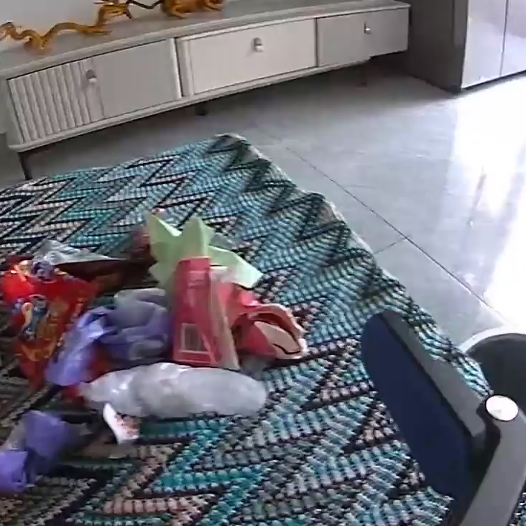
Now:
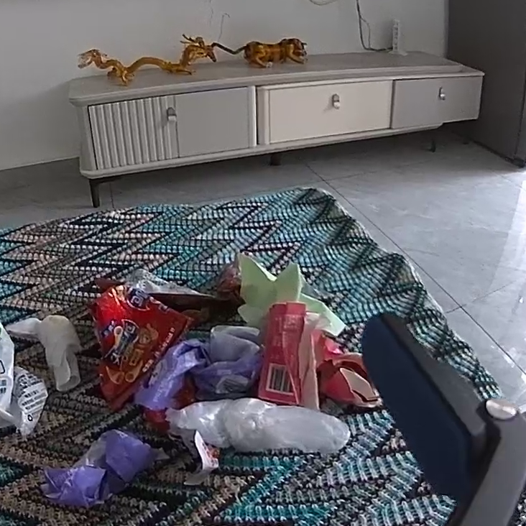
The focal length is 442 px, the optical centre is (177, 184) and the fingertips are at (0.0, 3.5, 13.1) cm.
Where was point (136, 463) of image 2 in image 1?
[58, 442]
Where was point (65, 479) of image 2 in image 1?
out of view
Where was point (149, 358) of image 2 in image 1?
[62, 331]
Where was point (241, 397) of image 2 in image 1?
[156, 362]
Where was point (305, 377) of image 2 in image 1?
[220, 334]
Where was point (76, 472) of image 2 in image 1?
out of view
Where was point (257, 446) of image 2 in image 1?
[177, 412]
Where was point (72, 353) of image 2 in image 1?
out of view
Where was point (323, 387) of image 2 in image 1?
[242, 343]
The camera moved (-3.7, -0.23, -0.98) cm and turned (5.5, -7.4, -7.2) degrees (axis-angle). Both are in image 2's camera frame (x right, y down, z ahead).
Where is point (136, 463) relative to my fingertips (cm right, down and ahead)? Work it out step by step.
In image 1: (58, 442)
Lens distortion: too large to triangulate
Estimated depth ≈ 21.7 cm
Right of the camera ≈ -2.3 cm
Down from the camera ≈ 16.0 cm
From the fingertips = (right, down, depth) - fingertips = (-2.3, 16.0, 21.7) - (0.0, 3.5, 13.1) = (-2.3, 12.5, 8.6) cm
Between the fingers? no
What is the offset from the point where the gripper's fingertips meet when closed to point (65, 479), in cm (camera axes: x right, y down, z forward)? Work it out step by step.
In image 1: out of view, so can't triangulate
Estimated depth ≈ 19.1 cm
Right of the camera ≈ -6.0 cm
Down from the camera ≈ 15.7 cm
From the fingertips = (right, down, depth) - fingertips = (-6.0, 15.7, 19.1) - (0.0, 3.5, 13.1) = (-6.0, 12.2, 6.0) cm
Between the fingers? no
